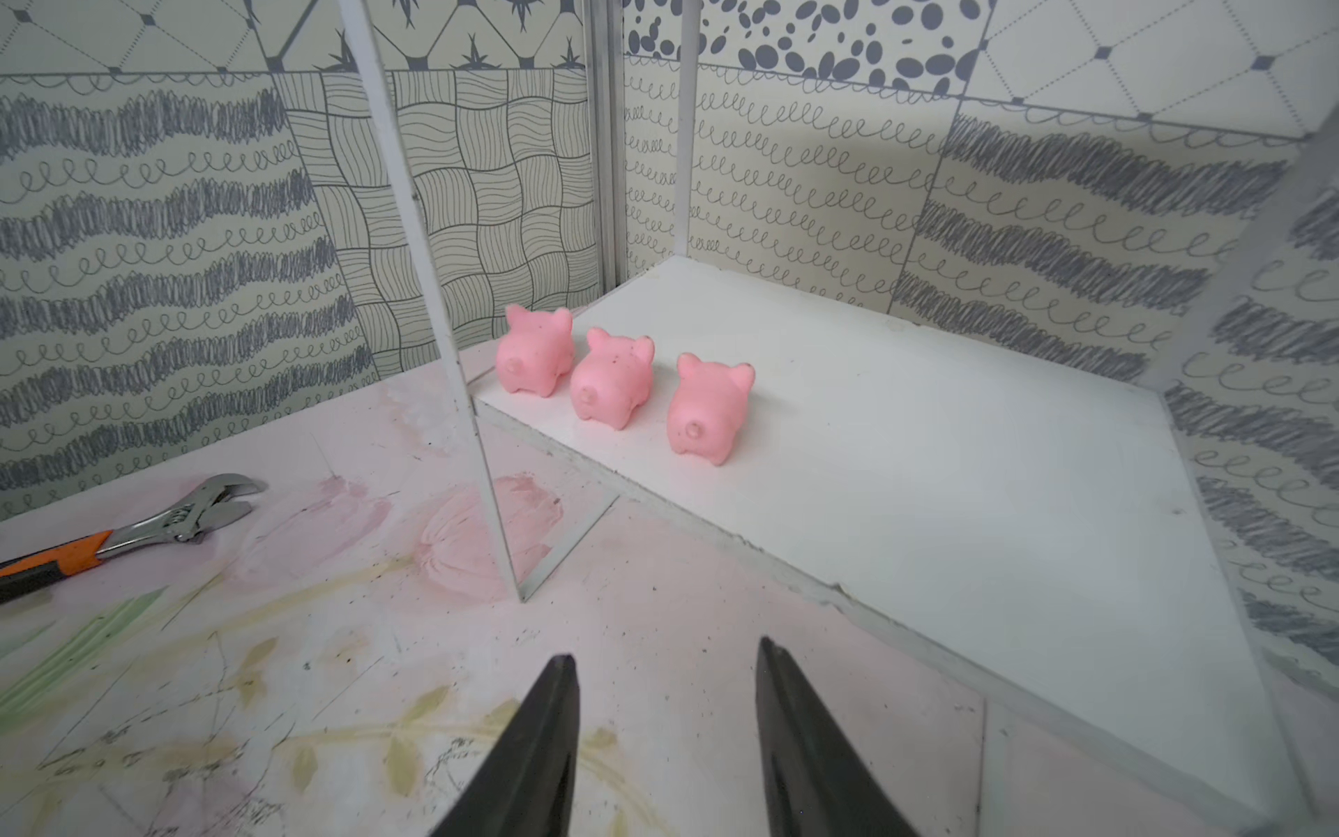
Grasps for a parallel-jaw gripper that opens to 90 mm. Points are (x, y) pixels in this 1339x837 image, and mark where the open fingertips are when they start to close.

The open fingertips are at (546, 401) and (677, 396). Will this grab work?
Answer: No

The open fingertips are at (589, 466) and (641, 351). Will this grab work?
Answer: Yes

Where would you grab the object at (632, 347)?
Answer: [[606, 462], [658, 356]]

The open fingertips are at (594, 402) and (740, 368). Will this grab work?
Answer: No

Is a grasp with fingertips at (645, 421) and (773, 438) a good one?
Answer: Yes

